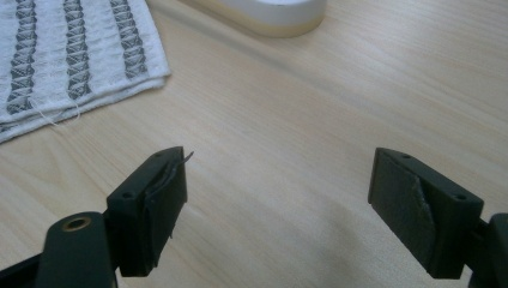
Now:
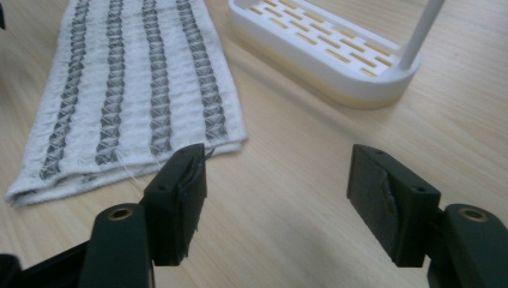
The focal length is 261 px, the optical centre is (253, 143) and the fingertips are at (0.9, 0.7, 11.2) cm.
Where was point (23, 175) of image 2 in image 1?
out of view
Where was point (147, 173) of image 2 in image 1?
[68, 117]
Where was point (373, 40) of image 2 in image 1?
out of view
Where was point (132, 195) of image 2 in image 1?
[53, 140]
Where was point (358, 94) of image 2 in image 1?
[275, 20]
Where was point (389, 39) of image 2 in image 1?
out of view
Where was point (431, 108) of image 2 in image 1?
[347, 30]
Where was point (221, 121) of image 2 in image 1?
[142, 61]
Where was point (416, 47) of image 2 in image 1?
out of view
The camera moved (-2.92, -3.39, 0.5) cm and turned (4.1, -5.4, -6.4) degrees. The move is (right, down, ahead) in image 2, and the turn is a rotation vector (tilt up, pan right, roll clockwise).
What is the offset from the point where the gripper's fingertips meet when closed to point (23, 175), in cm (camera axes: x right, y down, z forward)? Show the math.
Match in image 1: out of view, so can't triangulate
Depth ~ 15.7 cm
Right of the camera ~ -14.0 cm
Down from the camera ~ 1.9 cm
From the fingertips = (right, down, depth) - fingertips = (-14.0, 1.9, 15.7) - (0.9, 0.7, 11.2) = (-14.9, 1.2, 4.5) cm
If I closed now, would that point be between the fingertips? no
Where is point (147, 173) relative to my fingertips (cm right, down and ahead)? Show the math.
Match in image 1: (68, 117)
Lens distortion: small
Without the rotation = (68, 117) rotated by (-4.1, 5.4, 6.4) degrees = (106, 119)
Parallax in y = 119 - 173 = -54 px
Pixels from centre = 119 - 143 = -24 px
Depth = (focal length * move down - pixels from centre * move ahead) / parallax = (261 * (-3.39) - (-24) * 0.5) / (-54) = (-884.79 - (-12)) / (-54) = -872.79 / (-54) = 16.2 cm
Right of the camera = (x - centre x) * depth / focal length = (147 - 253) * 16.2 / 261 = -6.6 cm
Down from the camera = (y - centre y) * depth / focal length = (173 - 143) * 16.2 / 261 = 1.9 cm
From the fingertips = (right, down, depth) - fingertips = (-6.6, 1.9, 16.2) - (0.9, 0.7, 11.2) = (-7.5, 1.2, 5.0) cm
If I closed now, would that point be between the fingertips? no
